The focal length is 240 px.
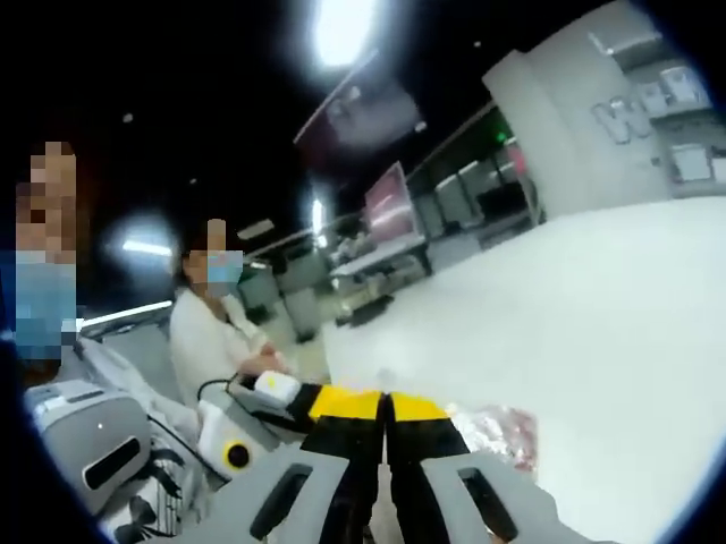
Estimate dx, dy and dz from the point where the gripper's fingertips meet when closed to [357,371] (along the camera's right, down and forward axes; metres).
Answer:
(-0.040, 0.074, 0.205)

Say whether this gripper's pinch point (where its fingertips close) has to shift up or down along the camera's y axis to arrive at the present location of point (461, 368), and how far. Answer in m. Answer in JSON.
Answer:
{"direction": "down", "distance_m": 0.040}

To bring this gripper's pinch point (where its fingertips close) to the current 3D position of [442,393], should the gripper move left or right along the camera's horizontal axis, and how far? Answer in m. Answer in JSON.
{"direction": "right", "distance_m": 0.053}

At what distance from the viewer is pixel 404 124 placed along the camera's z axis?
581mm

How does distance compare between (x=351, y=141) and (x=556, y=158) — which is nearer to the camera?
(x=351, y=141)

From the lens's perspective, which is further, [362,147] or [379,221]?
[379,221]

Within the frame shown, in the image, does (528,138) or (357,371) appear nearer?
(357,371)

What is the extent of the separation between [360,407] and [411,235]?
66.2 centimetres

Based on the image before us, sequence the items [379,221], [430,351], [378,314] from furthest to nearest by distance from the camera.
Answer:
[379,221] → [378,314] → [430,351]

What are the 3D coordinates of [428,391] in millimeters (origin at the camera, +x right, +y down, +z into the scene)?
(52, 113, 226)

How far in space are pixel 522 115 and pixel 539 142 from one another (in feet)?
1.187

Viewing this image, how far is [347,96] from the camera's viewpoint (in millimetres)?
643

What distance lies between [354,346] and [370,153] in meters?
0.610

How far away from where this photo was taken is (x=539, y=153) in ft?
6.129

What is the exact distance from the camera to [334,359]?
0.409 m

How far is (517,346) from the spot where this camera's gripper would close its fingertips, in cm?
17.7

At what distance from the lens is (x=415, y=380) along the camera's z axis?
25.7 centimetres

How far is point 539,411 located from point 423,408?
12.0 cm

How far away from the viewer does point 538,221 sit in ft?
7.297

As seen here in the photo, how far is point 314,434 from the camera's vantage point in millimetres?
68

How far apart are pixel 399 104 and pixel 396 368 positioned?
2.233ft

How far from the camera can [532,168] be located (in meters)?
2.015

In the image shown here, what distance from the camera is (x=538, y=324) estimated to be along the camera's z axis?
245 mm

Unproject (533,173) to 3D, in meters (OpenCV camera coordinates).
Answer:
(1.711, -1.190, 2.034)

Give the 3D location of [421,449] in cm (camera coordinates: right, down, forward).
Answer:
(1.4, 5.2, 6.1)

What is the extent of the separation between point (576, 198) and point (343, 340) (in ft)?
8.610

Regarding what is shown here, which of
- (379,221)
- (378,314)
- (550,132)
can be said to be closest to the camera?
(378,314)
